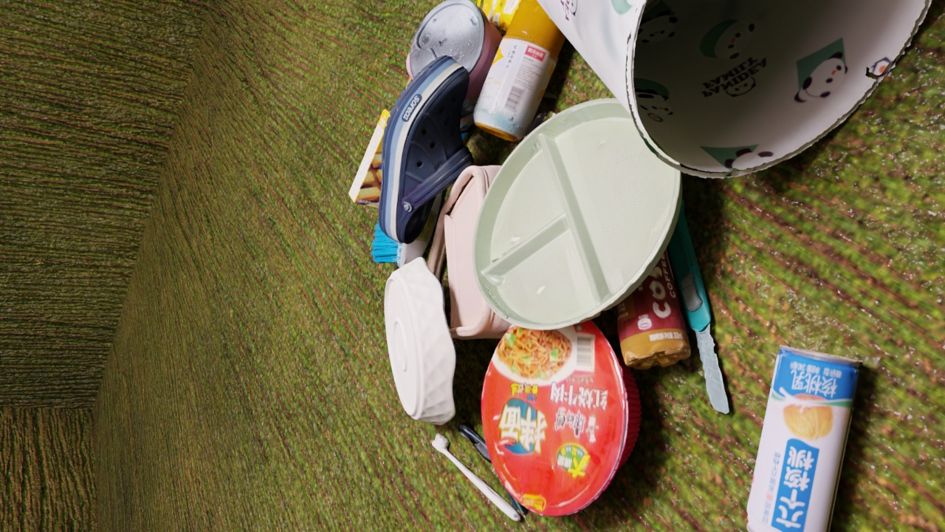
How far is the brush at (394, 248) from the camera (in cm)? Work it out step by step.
Opposite edges: (470, 125), (376, 262)
Actual span across the view ~ 23.0 cm
Span in pixels = sqrt((470 - 376)**2 + (262 - 125)**2) = 166 px
Focal length ~ 680 px
Depth = focal length * actual span / span in pixels = 680 * 23.0 / 166 = 94.2 cm
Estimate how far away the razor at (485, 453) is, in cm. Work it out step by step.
Opposite edges: (462, 423), (526, 514)
Actual span across the view ~ 12.5 cm
Span in pixels = sqrt((526 - 462)**2 + (514 - 423)**2) = 111 px
Depth = focal length * actual span / span in pixels = 680 * 12.5 / 111 = 76.6 cm
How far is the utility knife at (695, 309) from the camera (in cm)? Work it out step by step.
Opposite edges: (675, 228), (725, 413)
Actual span across the view ~ 16.7 cm
Span in pixels = sqrt((725 - 675)**2 + (413 - 228)**2) = 192 px
Depth = focal length * actual span / span in pixels = 680 * 16.7 / 192 = 59.1 cm
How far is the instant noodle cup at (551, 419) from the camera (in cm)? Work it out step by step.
Opposite edges: (559, 328), (559, 516)
Actual span across the view ~ 18.0 cm
Span in pixels = 516 - 328 = 188 px
Depth = focal length * actual span / span in pixels = 680 * 18.0 / 188 = 65.1 cm
